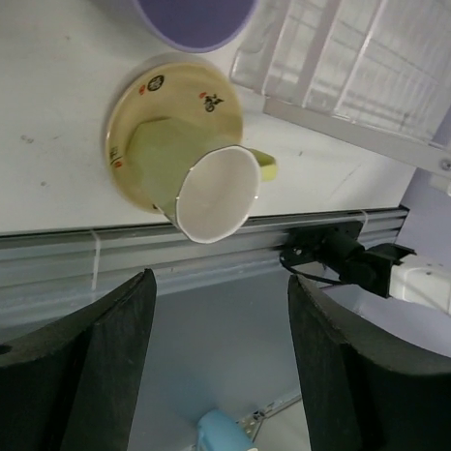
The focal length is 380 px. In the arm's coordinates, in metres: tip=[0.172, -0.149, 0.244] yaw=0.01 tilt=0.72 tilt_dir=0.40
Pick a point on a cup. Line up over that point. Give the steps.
Cup: at (199, 178)
Where the gripper would land: (42, 118)
Offset right in the image ≈ 0.101 m
Offset up in the image ≈ -0.058 m
Image right, in the arm's axes = (cos(yaw), sin(yaw)) = (cos(0.01), sin(0.01)) = (1.000, 0.010)
Image up, in the arm's axes = (-sin(yaw), cos(yaw)) = (-0.010, 1.000)
Move = offset right × image right + offset up × image up = 0.101 × (1.000, 0.010) + (-0.058) × (-0.010, 1.000) = (0.102, -0.057) m
Goal = tip + move = (0.172, -0.149) + (0.102, -0.057) = (0.274, -0.206) m
Distance to move = √(0.102² + (-0.057)²) = 0.117 m
Already lined up (within 0.02 m)? 0.117 ≥ 0.02, so no
